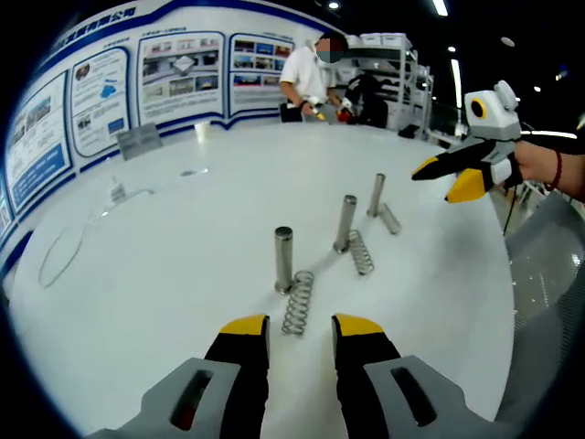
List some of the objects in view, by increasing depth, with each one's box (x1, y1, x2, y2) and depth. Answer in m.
1. metal pin: [274, 227, 292, 294], 0.120 m
2. metal spring: [282, 271, 314, 336], 0.130 m
3. metal spring: [349, 230, 375, 275], 0.178 m
4. metal pin: [333, 195, 356, 253], 0.187 m
5. metal pin: [379, 203, 401, 235], 0.218 m
6. metal pin: [367, 173, 385, 218], 0.245 m
7. white storage box: [387, 101, 413, 131], 1.850 m
8. white storage box: [336, 68, 360, 84], 2.045 m
9. white storage box: [413, 89, 427, 106], 2.307 m

